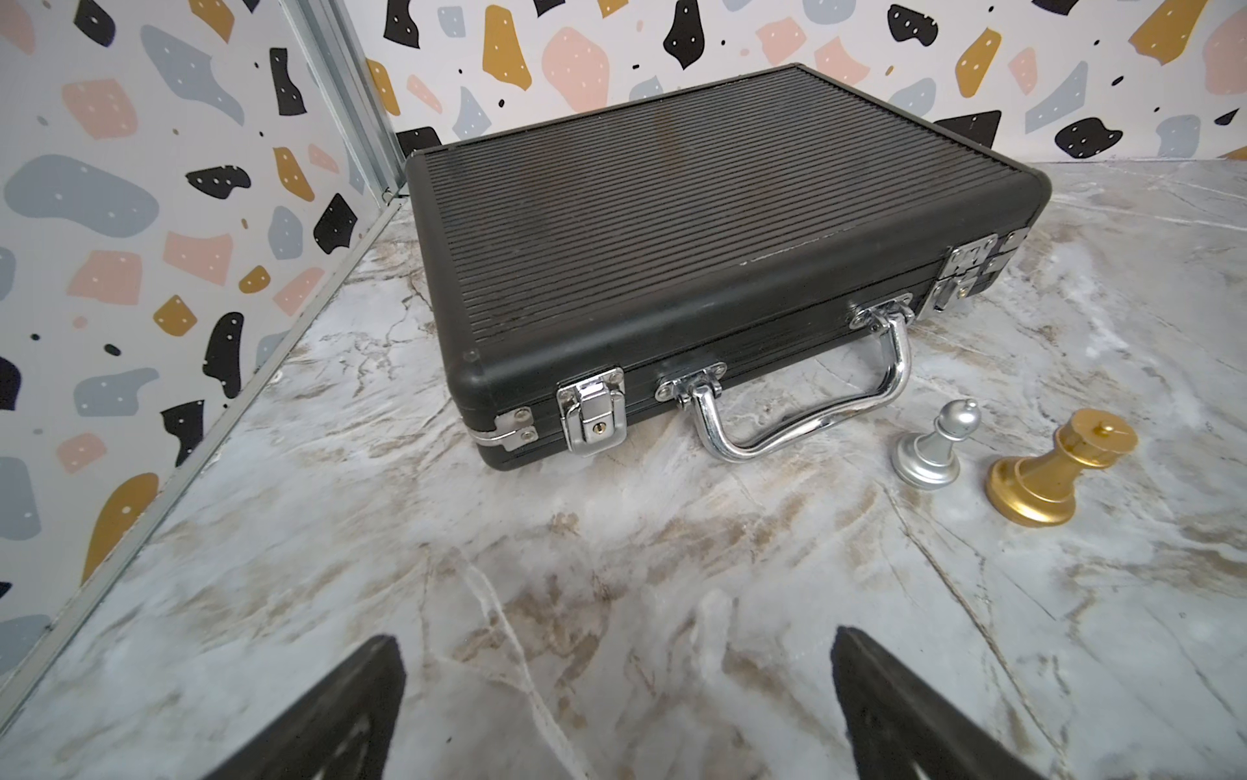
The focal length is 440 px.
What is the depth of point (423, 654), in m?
0.164
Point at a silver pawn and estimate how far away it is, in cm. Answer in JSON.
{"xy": [935, 445], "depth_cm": 17.9}
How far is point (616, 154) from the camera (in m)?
0.254
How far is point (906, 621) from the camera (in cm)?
15.9
